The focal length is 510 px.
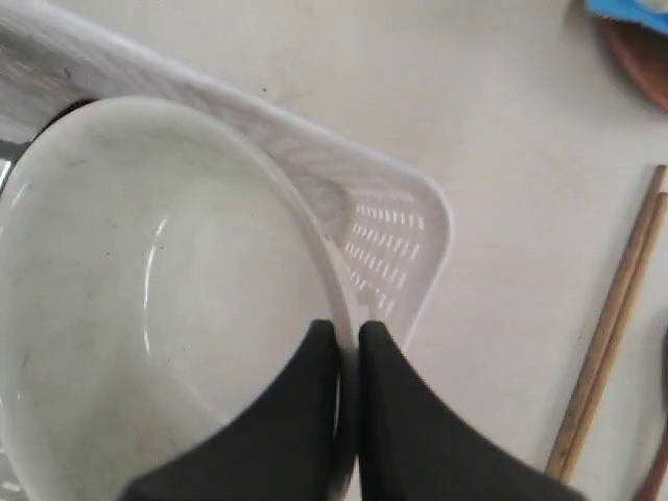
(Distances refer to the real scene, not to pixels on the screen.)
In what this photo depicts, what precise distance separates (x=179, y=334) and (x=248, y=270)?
0.034 meters

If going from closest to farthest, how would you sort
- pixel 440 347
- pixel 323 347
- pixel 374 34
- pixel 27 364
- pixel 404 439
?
1. pixel 404 439
2. pixel 323 347
3. pixel 27 364
4. pixel 374 34
5. pixel 440 347

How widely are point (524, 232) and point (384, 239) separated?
70 millimetres

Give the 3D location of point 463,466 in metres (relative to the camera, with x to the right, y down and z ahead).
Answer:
(0.016, 0.028, 0.063)

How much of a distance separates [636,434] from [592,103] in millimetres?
175

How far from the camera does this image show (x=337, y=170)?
0.743 ft

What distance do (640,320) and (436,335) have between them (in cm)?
10.7

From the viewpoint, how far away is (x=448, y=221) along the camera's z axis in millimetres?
239

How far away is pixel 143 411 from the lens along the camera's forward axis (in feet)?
0.547

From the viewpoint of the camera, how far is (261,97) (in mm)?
221

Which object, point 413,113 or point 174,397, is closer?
point 174,397

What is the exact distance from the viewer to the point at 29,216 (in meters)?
0.148

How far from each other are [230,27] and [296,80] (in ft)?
0.113

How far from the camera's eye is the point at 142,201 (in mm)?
164

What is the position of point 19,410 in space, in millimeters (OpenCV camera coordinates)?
(-90, 52, 149)

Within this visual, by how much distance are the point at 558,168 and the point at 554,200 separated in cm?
1.5

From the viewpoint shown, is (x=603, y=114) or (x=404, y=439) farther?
(x=603, y=114)

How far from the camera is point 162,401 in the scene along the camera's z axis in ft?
0.555

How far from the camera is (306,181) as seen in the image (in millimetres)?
228

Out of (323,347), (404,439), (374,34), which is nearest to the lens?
(404,439)

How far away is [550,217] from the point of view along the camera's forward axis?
250 mm

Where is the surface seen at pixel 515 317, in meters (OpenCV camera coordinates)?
(0.090, 0.043, 0.255)

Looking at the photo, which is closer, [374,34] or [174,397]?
[174,397]
